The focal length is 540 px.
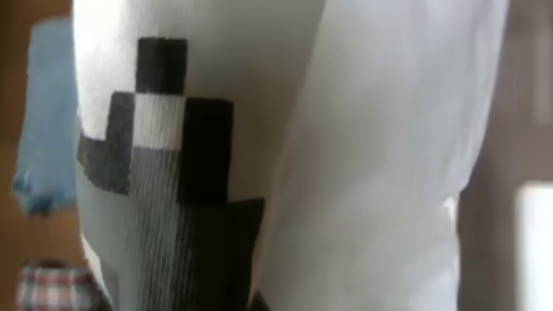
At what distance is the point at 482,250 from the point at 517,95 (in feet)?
0.331

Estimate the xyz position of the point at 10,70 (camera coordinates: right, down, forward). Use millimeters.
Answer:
(-402, -128, 757)

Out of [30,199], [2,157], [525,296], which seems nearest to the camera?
[525,296]

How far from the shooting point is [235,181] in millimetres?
72

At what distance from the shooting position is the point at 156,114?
6.2cm

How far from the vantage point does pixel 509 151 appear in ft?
1.201

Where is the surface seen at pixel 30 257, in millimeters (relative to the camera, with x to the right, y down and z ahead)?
(-320, 134, 674)

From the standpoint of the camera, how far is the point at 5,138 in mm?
745

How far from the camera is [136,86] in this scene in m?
0.061

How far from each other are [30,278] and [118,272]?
0.595 m

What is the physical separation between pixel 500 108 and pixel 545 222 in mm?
74

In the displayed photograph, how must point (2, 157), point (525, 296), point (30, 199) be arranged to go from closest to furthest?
point (525, 296) → point (30, 199) → point (2, 157)

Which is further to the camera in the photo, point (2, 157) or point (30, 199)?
point (2, 157)

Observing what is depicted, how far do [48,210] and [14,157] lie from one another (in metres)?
0.128

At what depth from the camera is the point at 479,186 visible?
14.68 inches

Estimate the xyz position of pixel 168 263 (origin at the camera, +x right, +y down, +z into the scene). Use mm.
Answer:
(-14, 14, 68)

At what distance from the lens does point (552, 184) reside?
1.153ft

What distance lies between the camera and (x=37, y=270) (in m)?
0.582

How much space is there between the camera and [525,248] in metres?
0.356

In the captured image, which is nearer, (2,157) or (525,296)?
(525,296)

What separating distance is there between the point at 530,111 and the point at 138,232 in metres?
0.344
